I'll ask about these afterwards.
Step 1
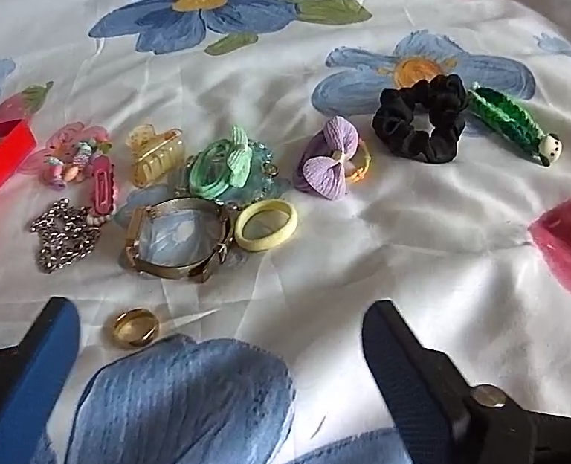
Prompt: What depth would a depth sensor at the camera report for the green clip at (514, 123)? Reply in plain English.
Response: Depth: 28 centimetres.

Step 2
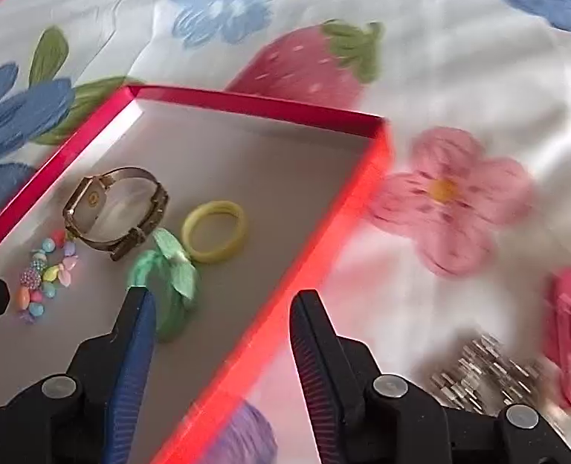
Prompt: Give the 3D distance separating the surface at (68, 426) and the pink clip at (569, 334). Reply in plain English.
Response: Roughly 18 centimetres in a straight line.

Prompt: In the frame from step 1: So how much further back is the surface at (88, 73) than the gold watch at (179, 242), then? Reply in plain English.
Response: Approximately 17 centimetres.

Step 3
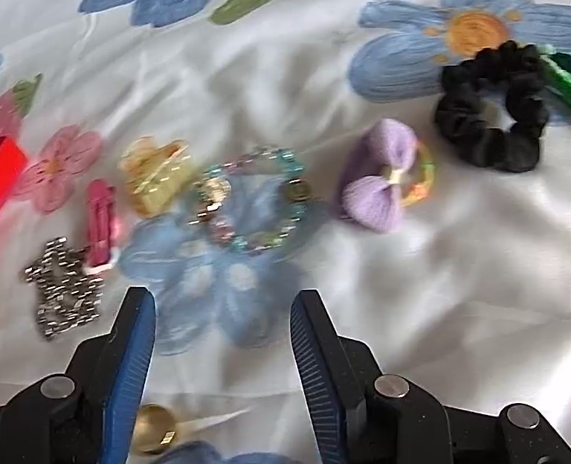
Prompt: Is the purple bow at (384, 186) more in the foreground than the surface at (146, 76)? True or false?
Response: True

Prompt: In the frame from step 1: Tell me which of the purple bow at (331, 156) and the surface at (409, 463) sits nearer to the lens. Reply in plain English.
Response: The closer one is the surface at (409, 463).

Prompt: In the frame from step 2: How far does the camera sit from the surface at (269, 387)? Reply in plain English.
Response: Approximately 18 centimetres.

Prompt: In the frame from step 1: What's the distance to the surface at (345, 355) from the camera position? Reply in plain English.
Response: The surface at (345, 355) sits about 18 centimetres away.

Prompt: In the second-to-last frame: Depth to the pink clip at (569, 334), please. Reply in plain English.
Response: I'd estimate 16 centimetres.

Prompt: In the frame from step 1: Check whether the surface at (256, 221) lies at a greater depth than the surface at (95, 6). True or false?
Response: False

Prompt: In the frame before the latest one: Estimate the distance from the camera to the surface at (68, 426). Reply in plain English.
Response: It's about 7 centimetres away.

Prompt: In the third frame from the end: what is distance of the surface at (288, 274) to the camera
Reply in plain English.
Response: It's about 23 centimetres away.

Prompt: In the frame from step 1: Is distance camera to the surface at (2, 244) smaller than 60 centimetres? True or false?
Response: True

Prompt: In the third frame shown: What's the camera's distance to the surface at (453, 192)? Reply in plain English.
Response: It's 20 centimetres away.

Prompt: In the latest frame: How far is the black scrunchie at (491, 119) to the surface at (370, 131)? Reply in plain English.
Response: ~7 centimetres

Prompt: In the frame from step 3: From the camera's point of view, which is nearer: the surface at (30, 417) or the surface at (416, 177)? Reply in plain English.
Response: The surface at (30, 417) is closest.

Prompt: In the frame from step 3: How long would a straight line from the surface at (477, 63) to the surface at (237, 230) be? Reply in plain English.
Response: It comes to 16 centimetres.

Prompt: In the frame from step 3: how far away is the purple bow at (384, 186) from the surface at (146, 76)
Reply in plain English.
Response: Somewhere around 21 centimetres.

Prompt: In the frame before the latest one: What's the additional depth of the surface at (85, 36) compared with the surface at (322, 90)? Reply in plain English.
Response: 11 centimetres.

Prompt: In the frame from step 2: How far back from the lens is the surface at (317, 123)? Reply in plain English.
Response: The depth is 24 centimetres.

